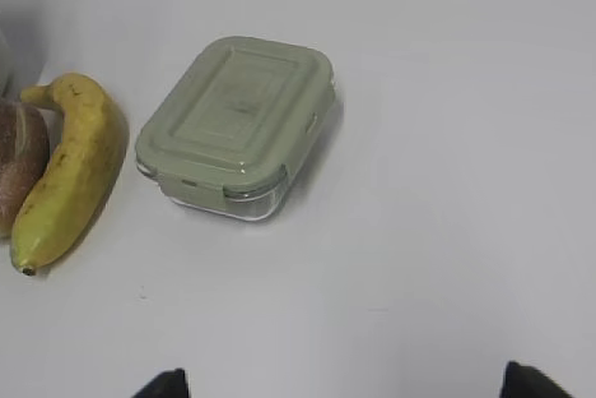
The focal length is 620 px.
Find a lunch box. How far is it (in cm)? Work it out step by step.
Location: (236, 125)
Endpoints: (173, 87), (306, 158)
Apparent span = √((306 - 173)² + (158 - 87)²) = 151 px
Physical span ≈ 10.5 cm
Depth = focal length × physical span / apparent span = 620 × 10.5 / 151 = 43.1 cm
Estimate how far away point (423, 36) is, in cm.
54.2
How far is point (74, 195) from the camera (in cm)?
41.5
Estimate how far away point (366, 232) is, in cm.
42.4
